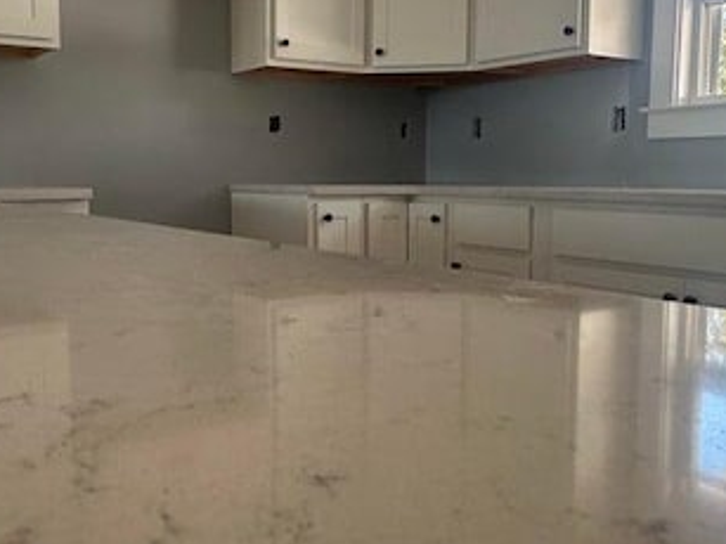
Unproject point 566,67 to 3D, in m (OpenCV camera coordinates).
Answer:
(0.78, -0.79, 3.15)

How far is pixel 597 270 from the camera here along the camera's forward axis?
7.92ft

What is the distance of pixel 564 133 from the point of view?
3.28m

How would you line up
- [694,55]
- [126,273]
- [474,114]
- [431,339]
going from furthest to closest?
[474,114] → [694,55] → [126,273] → [431,339]

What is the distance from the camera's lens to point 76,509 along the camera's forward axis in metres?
0.23

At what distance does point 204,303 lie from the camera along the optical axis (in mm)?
538

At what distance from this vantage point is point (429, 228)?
2955 mm

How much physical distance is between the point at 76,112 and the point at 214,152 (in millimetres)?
594

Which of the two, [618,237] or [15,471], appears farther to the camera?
[618,237]

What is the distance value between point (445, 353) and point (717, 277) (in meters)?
1.89

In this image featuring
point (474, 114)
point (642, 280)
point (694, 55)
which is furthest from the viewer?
point (474, 114)

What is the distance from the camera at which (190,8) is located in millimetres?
3250

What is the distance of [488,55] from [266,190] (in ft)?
3.32

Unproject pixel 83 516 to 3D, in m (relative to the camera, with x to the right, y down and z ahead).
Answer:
(-0.08, 0.07, 0.22)

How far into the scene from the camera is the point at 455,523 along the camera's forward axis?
230 mm

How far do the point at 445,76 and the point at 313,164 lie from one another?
0.71m

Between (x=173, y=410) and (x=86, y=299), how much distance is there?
0.26 metres

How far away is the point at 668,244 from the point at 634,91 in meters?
0.98

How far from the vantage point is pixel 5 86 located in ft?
9.40

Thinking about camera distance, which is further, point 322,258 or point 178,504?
point 322,258

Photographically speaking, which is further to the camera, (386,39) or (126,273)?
(386,39)

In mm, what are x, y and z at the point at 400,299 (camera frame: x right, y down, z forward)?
(26, 19, 569)

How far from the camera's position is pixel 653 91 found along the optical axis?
9.49 feet
